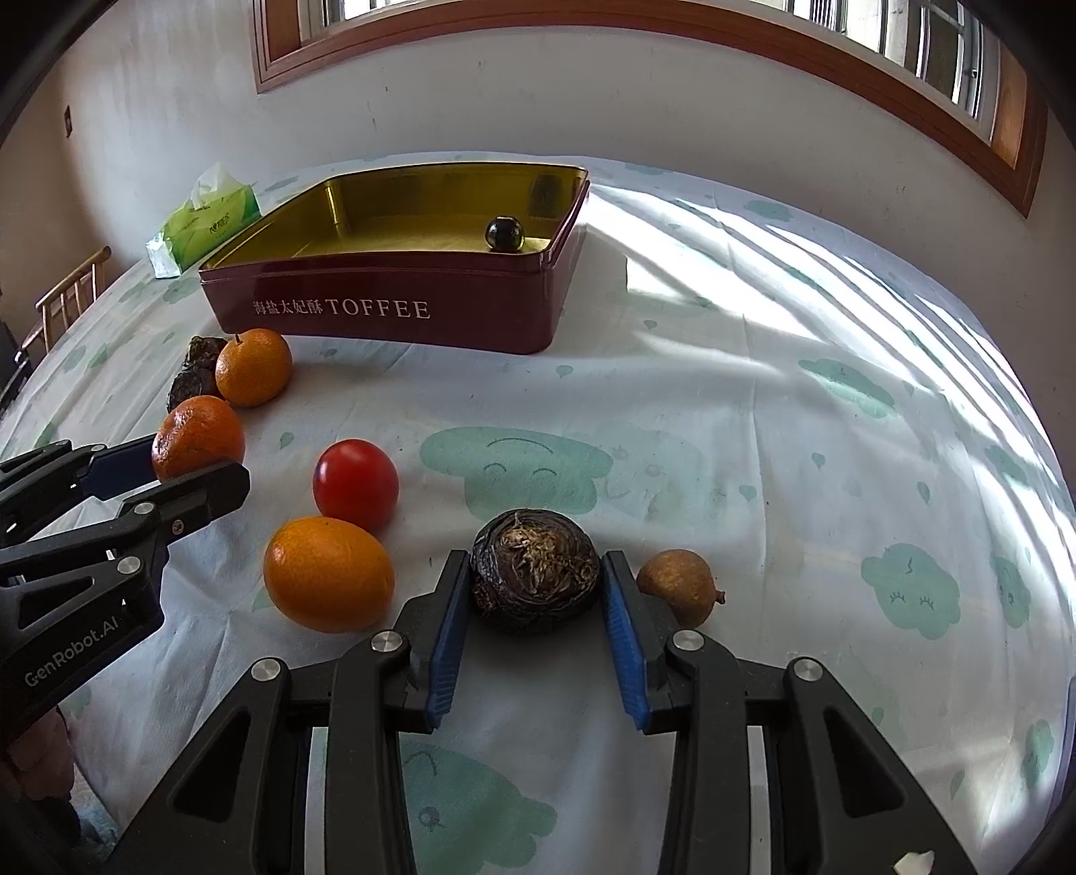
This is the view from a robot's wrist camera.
If this image had been mistakenly mirrored left-to-right, on which side of the small dark round fruit at (674, 575) would the large orange at (330, 578) appear, right or left?
Right
If you number the objects in this photo along a horizontal line so that the large orange at (330, 578) gets a smaller number than the dark wrinkled fruit at (532, 560), do you start counting from the left or right?
Left
